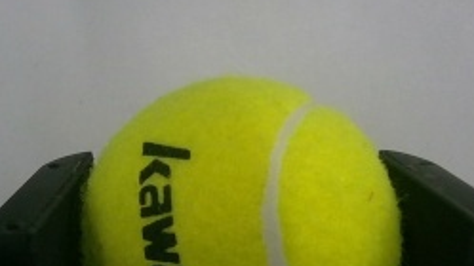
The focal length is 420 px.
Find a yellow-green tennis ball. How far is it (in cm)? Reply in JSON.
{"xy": [242, 242], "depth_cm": 6.9}
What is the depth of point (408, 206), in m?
0.091
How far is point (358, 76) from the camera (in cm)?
18.9
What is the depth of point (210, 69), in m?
0.193
